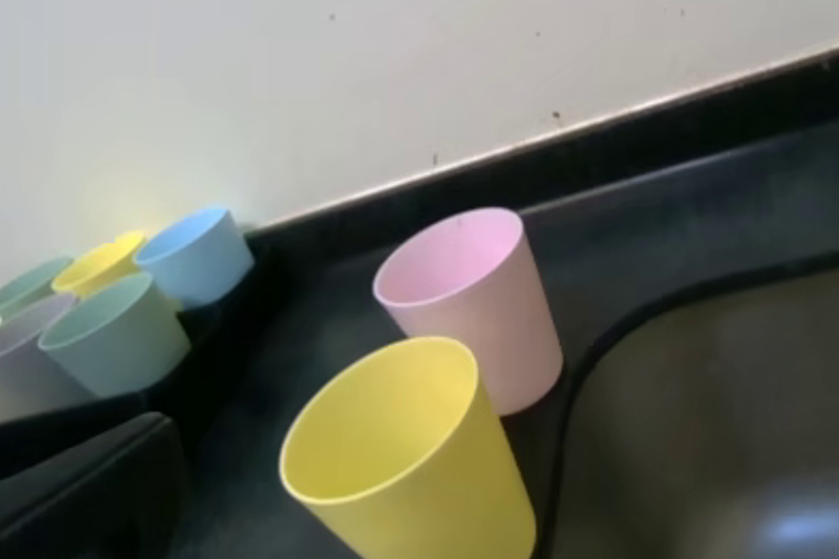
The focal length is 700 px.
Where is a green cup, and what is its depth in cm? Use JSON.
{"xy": [114, 342], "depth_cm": 42.3}
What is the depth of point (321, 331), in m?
0.49
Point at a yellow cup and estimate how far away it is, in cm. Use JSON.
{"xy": [462, 525], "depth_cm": 23.0}
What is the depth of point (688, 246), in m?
0.40
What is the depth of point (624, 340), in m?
0.36
